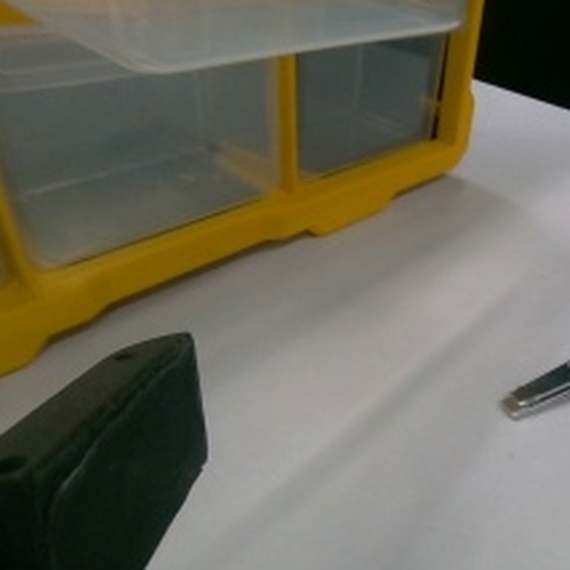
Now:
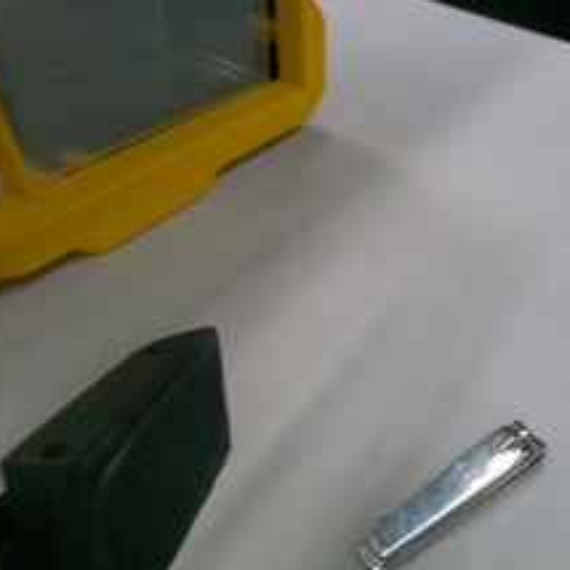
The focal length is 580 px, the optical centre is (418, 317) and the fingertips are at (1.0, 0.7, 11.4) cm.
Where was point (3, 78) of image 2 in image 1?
[301, 116]
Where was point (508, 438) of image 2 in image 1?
out of view
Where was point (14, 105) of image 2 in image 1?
[301, 133]
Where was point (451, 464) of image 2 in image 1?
[565, 362]
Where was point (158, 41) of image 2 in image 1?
[353, 111]
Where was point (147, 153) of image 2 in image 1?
[354, 175]
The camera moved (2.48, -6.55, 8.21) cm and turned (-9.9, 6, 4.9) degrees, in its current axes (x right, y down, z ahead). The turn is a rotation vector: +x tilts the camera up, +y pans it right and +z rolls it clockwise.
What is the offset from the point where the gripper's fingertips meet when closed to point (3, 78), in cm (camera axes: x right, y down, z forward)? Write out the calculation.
In image 1: (301, 116)
Lens distortion: small
Corrected for the turn = (301, 116) rotated by (9.9, -6, -4.9) degrees = (200, 2)
Disparity in x = 200 - 3 = 197 px
Pixels from centre = 200 - 418 = -218 px
Depth = (focal length × move right - pixels from centre × move ahead) / disparity = (580 × 2.48 - (-218) × 8.21) / 197 = (1438.4 - (-1789.78)) / 197 = 3228.18 / 197 = 16.4 cm
Right of the camera ≈ -11.9 cm
Down from the camera ≈ -6.8 cm
Offset = (right, down, depth) - fingertips = (-11.9, -6.8, 16.4) - (1.0, 0.7, 11.4) = (-12.9, -7.5, 5.0) cm
Would closing now pinch that exact spot? no
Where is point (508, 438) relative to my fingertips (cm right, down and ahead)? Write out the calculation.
In image 1: out of view, so can't triangulate
Estimated depth ≈ 16.9 cm
Right of the camera = (x - centre x) × depth / focal length = (508 - 418) × 16.9 / 580 = 2.6 cm
Down from the camera = (y - centre y) × depth / focal length = (438 - 317) × 16.9 / 580 = 3.5 cm
Offset = (right, down, depth) - fingertips = (2.6, 3.5, 16.9) - (1.0, 0.7, 11.4) = (1.6, 2.8, 5.5) cm
Would closing now pinch that exact spot? no
